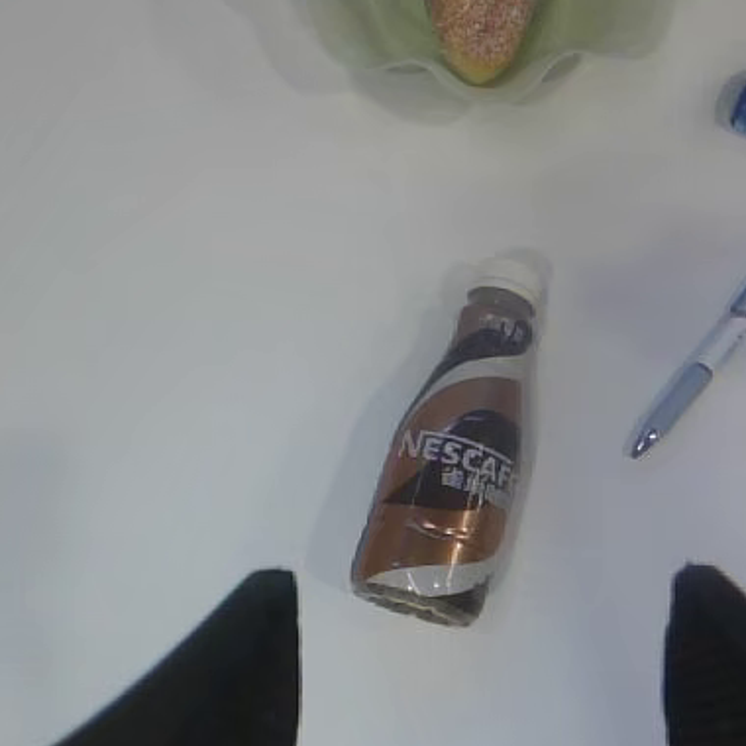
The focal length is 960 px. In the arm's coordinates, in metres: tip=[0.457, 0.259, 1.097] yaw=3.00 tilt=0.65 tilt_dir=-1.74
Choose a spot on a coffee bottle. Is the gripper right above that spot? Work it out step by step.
Coffee bottle: pixel (454, 462)
Where the gripper would land: (452, 654)
Error right in the image ≈ -0.002 m
Error up in the image ≈ 0.076 m
Image right, in the arm's axes = (cos(yaw), sin(yaw)) = (cos(3.00), sin(3.00)) = (-0.990, 0.141)
Image up, in the arm's axes = (-sin(yaw), cos(yaw)) = (-0.141, -0.990)
Move = error right × image right + error up × image up = -0.002 × (-0.990, 0.141) + 0.076 × (-0.141, -0.990) = (-0.009, -0.076) m
Target = tip + move = (0.457, 0.259) + (-0.009, -0.076) = (0.448, 0.183) m
Length of the move = √((-0.009)² + (-0.076)²) = 0.077 m
Lined up (within 0.02 m)? 0.077 ≥ 0.02, so no
